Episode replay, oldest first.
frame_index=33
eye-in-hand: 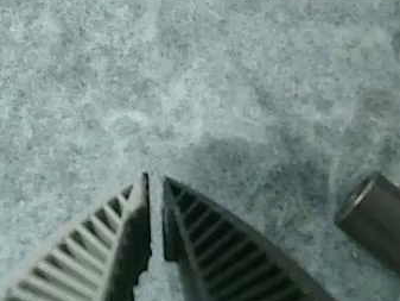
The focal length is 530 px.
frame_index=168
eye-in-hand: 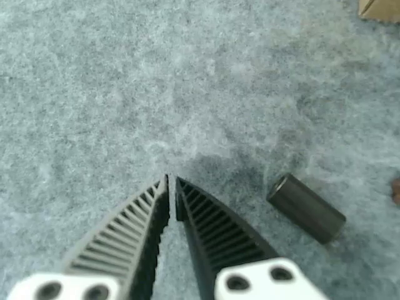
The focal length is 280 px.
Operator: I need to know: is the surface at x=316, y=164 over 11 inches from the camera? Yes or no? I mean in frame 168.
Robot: No
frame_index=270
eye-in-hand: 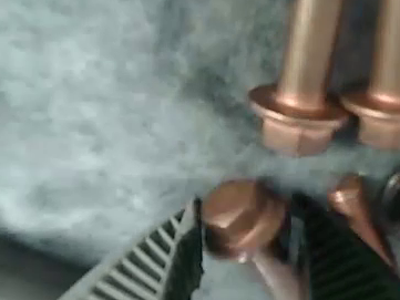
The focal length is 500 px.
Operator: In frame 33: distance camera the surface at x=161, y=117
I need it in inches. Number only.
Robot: 5.8
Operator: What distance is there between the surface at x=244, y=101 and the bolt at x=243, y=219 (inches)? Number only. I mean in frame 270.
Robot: 1.0
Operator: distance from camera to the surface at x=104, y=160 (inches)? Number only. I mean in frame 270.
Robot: 4.5
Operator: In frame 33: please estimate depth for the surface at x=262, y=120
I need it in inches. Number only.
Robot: 5.7
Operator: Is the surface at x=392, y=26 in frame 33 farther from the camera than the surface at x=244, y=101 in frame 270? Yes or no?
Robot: Yes
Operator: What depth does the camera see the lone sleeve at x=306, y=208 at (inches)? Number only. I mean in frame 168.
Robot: 5.0
